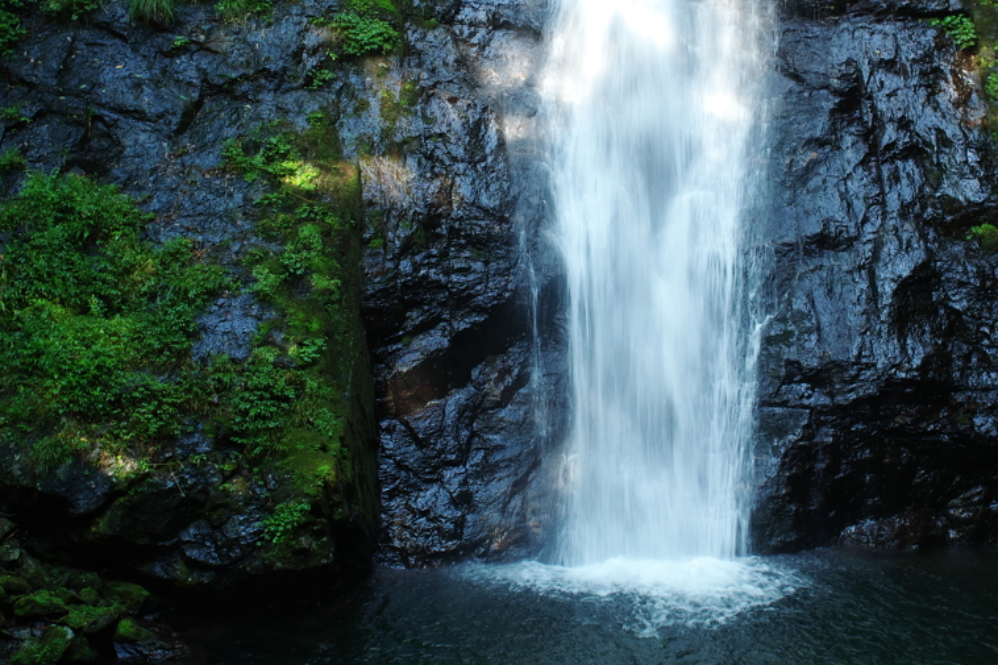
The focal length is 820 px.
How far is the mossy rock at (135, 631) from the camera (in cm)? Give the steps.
Opposite edges: (114, 633), (156, 637)
Actual span: about 31.1 cm
Span in the image = sqrt((156 - 114)^2 + (637 - 633)^2) = 42 px
Distance = focal length * actual span / span in the image = 820 * 31.1 / 42 = 607.2 cm
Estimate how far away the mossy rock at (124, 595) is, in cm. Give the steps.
Opposite edges: (100, 595), (149, 595)
Actual span: about 37.8 cm
Span in the image = 149 - 100 = 49 px
Distance = focal length * actual span / span in the image = 820 * 37.8 / 49 = 632.6 cm
